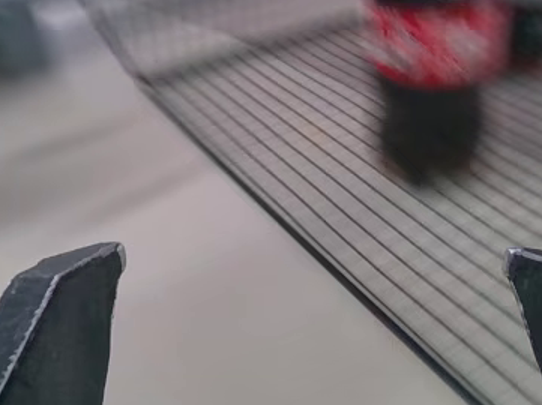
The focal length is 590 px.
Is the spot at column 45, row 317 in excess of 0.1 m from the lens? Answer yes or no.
no
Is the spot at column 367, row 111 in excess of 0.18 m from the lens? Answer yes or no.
yes
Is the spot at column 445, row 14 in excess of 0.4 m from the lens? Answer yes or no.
no
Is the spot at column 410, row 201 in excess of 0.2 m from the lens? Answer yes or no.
yes
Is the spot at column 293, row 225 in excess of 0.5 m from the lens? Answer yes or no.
no
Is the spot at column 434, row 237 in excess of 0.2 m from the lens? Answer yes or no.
yes
